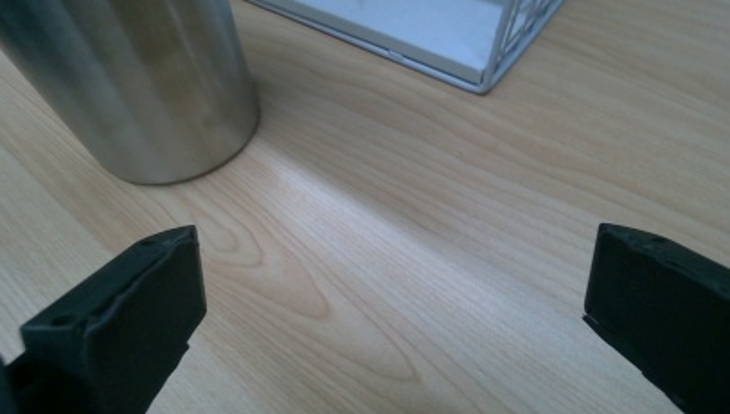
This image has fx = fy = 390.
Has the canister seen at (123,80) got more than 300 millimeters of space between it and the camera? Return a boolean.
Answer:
false
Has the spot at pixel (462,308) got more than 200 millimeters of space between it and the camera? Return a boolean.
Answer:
false
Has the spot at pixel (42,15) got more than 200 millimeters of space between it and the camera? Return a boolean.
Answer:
false
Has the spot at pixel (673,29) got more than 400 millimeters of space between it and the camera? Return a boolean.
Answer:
false
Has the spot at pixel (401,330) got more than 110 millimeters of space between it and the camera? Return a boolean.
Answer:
true
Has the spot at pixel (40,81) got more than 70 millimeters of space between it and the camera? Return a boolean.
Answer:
true
